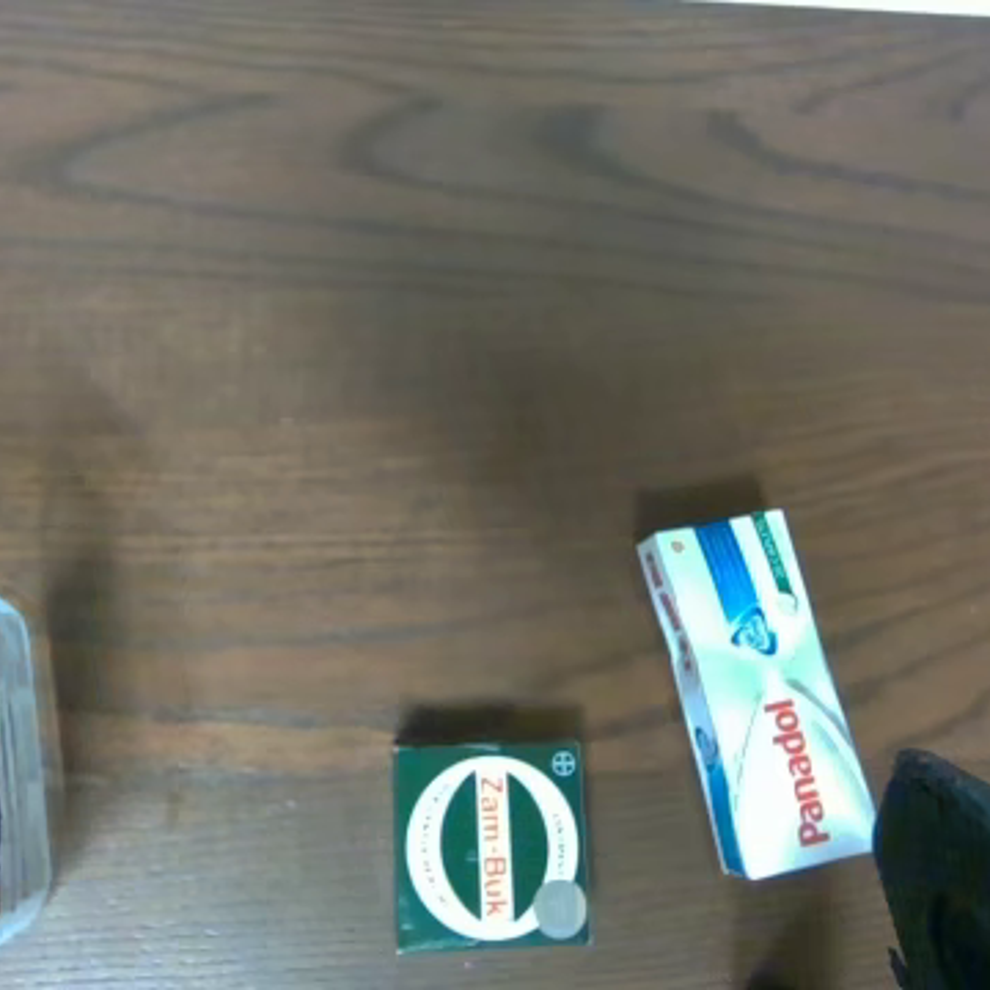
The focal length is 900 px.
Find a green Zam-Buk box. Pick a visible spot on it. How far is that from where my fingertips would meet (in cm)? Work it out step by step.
Where the fingertips would meet: pixel (432, 818), depth ~ 9.5 cm
Green Zam-Buk box: pixel (488, 798), depth ~ 29.0 cm
Forward = object depth - fingertip depth = 29.0 - 9.5 = 19.5 cm
Right of the fingertips ~ 1.8 cm
Down from the fingertips ~ 6.5 cm
Distance = sqrt(forward**2 + right**2 + down**2) = sqrt(19.5**2 + 1.8**2 + 6.5**2) = 20.6 cm
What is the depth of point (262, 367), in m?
0.35
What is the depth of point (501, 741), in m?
0.32
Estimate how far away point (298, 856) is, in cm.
30.5
